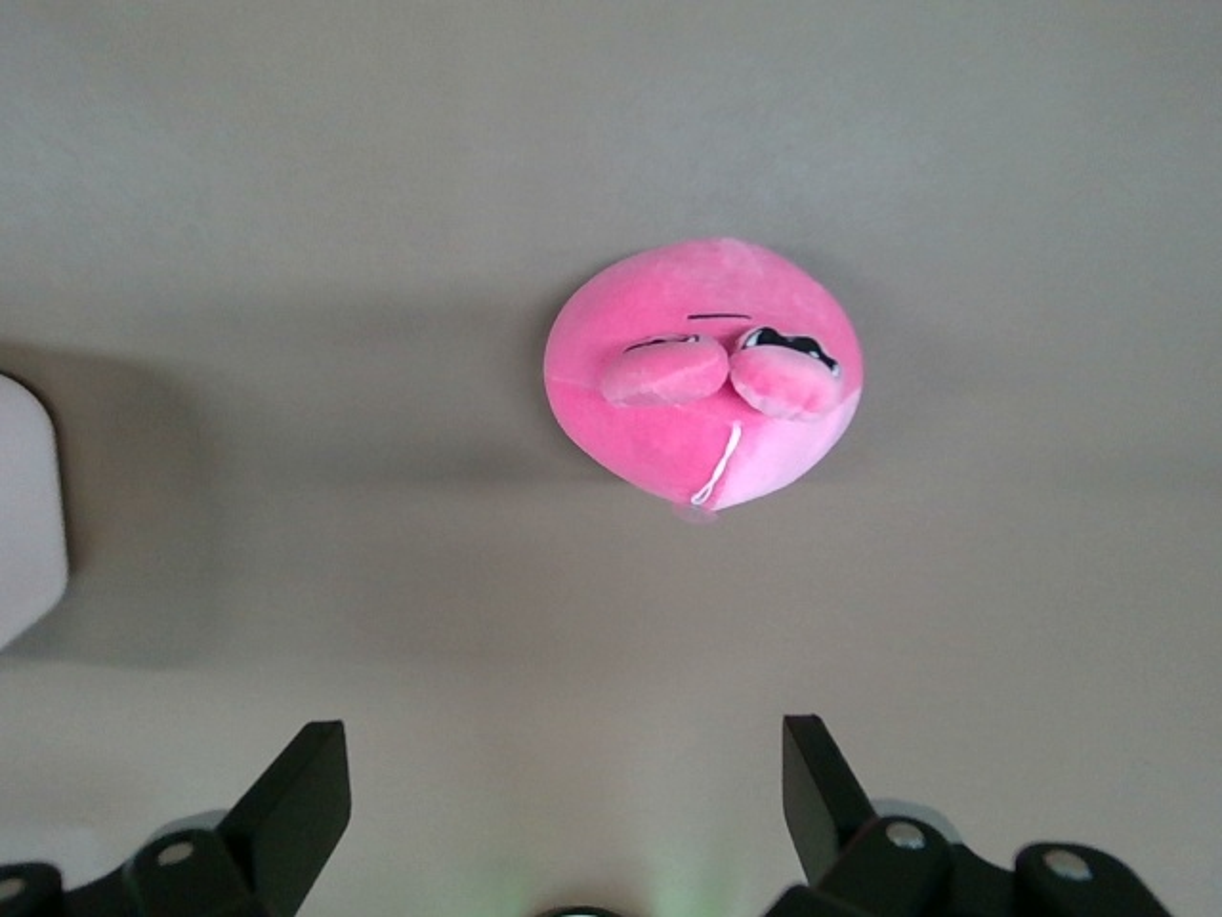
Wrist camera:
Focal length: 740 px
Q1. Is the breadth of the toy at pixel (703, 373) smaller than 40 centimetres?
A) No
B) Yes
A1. B)

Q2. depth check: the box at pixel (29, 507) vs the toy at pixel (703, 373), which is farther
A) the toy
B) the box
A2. B)

